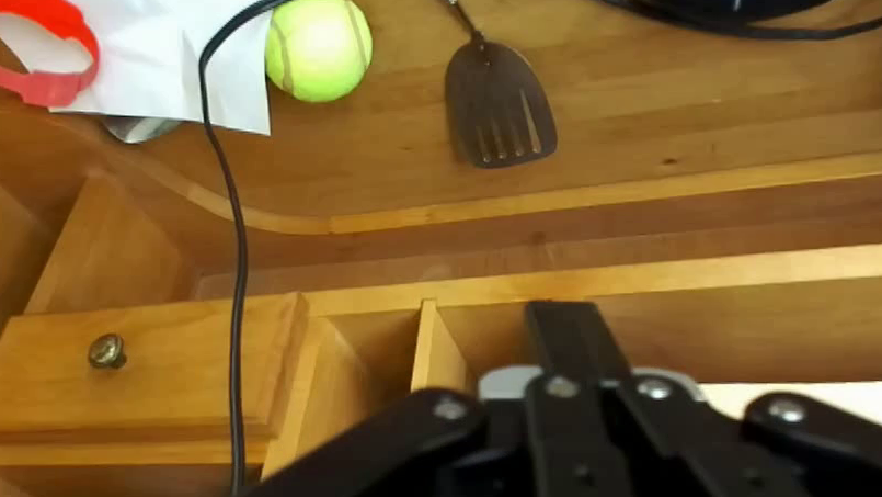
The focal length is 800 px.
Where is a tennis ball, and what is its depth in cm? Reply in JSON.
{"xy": [320, 34], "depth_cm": 44.0}
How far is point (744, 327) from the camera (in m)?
0.41
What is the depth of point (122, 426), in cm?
43.9
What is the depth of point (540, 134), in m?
0.51
